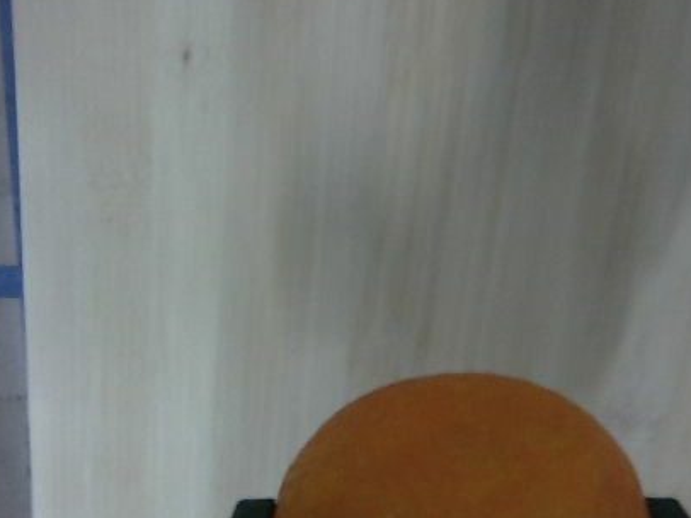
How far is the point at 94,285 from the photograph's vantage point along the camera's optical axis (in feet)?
0.744

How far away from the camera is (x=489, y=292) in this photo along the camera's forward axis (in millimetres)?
225

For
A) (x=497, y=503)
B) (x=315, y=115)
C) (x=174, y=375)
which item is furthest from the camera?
(x=174, y=375)

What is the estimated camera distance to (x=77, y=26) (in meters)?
0.206

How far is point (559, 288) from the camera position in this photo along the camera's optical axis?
224 mm

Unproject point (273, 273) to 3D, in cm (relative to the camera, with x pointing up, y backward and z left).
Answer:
(-0.4, -22.5, 2.0)

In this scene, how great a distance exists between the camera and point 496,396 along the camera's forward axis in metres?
0.139

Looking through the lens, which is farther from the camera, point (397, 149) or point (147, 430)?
point (147, 430)

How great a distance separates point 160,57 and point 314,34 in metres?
0.040

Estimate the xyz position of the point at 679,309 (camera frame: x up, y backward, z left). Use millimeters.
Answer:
(-15, -225, -98)

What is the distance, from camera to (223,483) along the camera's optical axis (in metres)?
0.245

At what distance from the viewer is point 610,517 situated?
0.403 ft

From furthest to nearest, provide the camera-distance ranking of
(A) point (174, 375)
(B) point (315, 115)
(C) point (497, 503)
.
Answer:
(A) point (174, 375) → (B) point (315, 115) → (C) point (497, 503)

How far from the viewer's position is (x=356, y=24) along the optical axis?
8.05 inches

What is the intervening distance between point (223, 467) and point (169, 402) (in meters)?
0.027

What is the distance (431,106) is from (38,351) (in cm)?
13.2

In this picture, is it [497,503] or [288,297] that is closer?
[497,503]

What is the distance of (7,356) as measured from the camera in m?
0.243

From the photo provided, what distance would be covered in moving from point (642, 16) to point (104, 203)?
0.498 feet

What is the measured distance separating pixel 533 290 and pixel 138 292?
112 mm

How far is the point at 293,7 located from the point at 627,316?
0.418ft

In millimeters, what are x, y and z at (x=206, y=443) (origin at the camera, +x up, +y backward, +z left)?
(-56, -241, 42)
